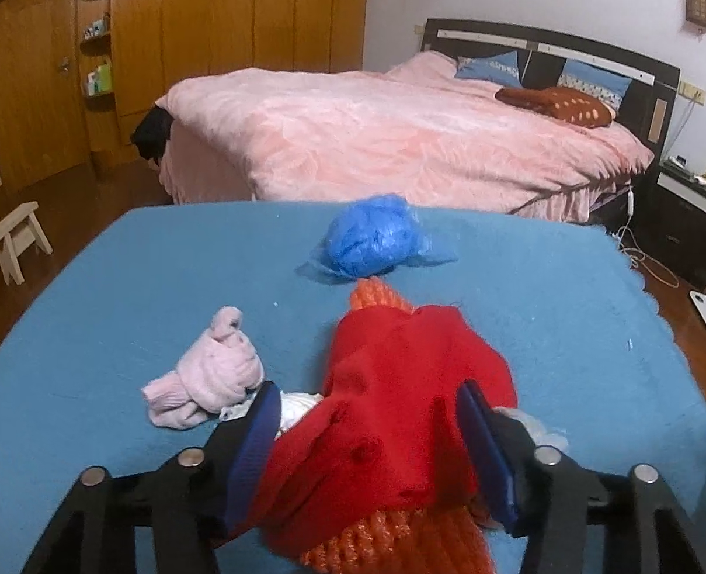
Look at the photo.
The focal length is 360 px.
<question>Depth comparison between the red cloth at <403, 410> and the blue plastic bag at <374, 237>: which is farther?
(a) the red cloth
(b) the blue plastic bag</question>
<answer>(b) the blue plastic bag</answer>
<question>Figure out the depth difference between the wooden wardrobe at <192, 12> and the closer blue-covered table at <76, 338>
(a) 12 inches
(b) 38 inches
(c) 21 inches
(d) 68 inches</question>
<answer>(d) 68 inches</answer>
<question>distance the blue-covered table at <76, 338> and the blue plastic bag at <374, 237>
(a) 9 inches
(b) 5 inches</question>
<answer>(a) 9 inches</answer>
<question>How far from the wooden wardrobe at <192, 12> is pixel <500, 346>?
(a) 121 inches
(b) 465 inches
(c) 297 inches
(d) 189 inches</question>
<answer>(a) 121 inches</answer>
<question>What's the distance from my viewpoint to pixel <316, 482>?
(a) 4 inches
(b) 2 inches</question>
<answer>(a) 4 inches</answer>
<question>camera to the crumpled pink cloth at <210, 380> distance pls
(a) 6 inches
(b) 3 inches</question>
<answer>(a) 6 inches</answer>
<question>What's farther from the viewpoint: pixel <371, 572> or pixel <500, 346>?
(a) pixel <371, 572>
(b) pixel <500, 346></question>
<answer>(b) pixel <500, 346></answer>
